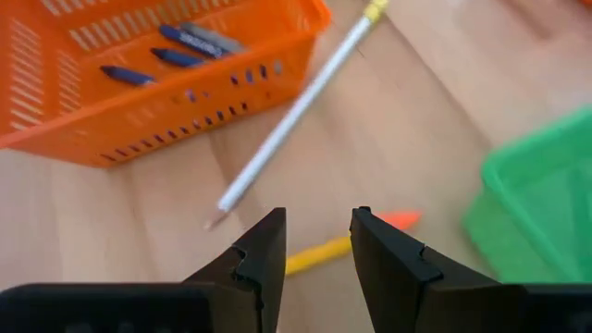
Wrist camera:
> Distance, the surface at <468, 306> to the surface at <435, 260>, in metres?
0.021
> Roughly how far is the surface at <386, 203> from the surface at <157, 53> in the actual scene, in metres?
0.167
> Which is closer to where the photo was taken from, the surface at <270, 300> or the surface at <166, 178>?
surface at <270, 300>
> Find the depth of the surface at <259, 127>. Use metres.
0.173
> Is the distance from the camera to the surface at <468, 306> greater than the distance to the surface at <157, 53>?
No
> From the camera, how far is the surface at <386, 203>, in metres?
0.151
